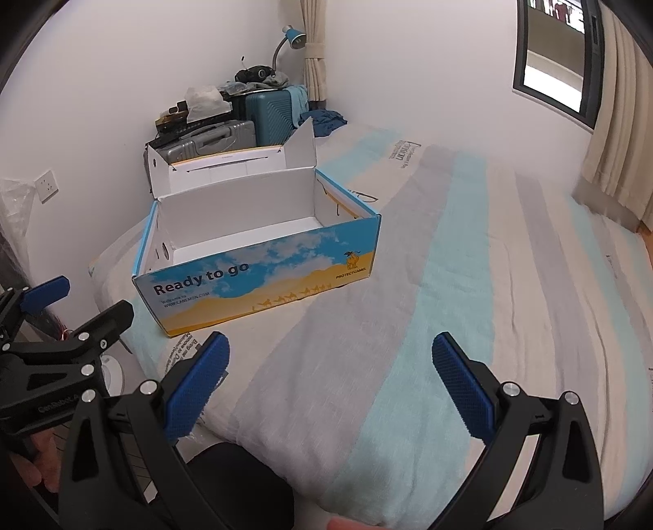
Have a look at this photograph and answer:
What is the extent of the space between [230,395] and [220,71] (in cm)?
130.0

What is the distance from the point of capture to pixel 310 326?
345mm

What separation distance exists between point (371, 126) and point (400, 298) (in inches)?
42.86

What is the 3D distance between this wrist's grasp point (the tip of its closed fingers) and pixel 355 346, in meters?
0.212

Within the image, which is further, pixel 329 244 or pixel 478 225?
pixel 478 225

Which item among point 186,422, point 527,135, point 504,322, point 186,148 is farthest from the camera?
point 527,135

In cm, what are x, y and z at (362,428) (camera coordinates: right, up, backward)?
(3.3, -18.6, -24.2)

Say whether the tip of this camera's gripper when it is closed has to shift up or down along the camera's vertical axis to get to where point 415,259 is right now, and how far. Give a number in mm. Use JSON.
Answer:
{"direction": "up", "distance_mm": 48}

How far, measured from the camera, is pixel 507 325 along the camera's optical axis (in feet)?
1.143

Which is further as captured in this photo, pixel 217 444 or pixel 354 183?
pixel 354 183

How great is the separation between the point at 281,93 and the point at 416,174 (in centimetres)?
73.4

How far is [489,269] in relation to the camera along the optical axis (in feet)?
1.538

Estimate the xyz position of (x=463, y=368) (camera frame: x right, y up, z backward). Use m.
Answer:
(0.048, -0.038, -0.078)

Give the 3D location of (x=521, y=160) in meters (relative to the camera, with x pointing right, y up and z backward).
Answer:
(0.928, 0.515, -0.900)

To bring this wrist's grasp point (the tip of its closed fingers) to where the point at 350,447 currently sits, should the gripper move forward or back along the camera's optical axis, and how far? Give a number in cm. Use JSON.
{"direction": "forward", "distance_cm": 9.4}

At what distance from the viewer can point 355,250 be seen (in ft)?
1.217

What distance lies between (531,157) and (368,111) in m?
0.888

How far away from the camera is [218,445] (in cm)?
24.8

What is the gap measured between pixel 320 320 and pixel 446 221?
447mm

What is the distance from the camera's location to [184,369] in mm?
71

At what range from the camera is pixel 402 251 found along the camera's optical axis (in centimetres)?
49.3

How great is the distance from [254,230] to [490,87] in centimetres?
120.2

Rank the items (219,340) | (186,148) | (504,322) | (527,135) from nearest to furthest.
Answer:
(219,340), (504,322), (186,148), (527,135)

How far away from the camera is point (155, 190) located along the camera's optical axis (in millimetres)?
398

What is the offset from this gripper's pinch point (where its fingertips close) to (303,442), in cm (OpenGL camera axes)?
(-3.4, -15.9, -9.6)

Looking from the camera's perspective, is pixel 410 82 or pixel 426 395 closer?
pixel 426 395

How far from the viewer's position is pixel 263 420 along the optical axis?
24.1 cm
